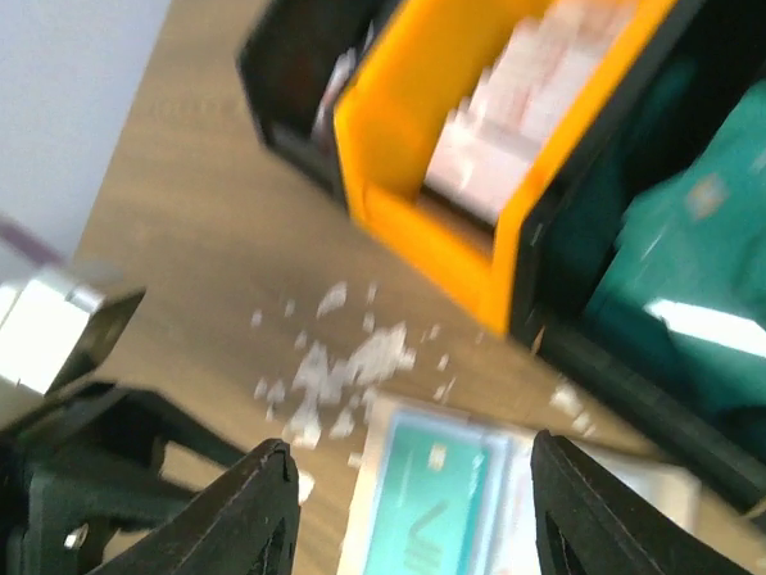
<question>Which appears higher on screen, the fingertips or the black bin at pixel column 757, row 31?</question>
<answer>The black bin at pixel column 757, row 31</answer>
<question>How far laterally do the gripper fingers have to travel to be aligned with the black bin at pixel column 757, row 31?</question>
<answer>Right: 13.8 cm</answer>
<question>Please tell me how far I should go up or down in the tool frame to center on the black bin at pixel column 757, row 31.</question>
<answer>Up: 7.8 cm</answer>
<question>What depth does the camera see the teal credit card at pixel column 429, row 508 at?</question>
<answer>About 24.3 cm</answer>
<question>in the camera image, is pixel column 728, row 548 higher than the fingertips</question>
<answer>No</answer>
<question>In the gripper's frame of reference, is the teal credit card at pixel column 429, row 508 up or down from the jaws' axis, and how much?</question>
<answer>Down: 12.9 cm</answer>
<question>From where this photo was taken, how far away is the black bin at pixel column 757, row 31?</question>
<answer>About 20.0 cm</answer>
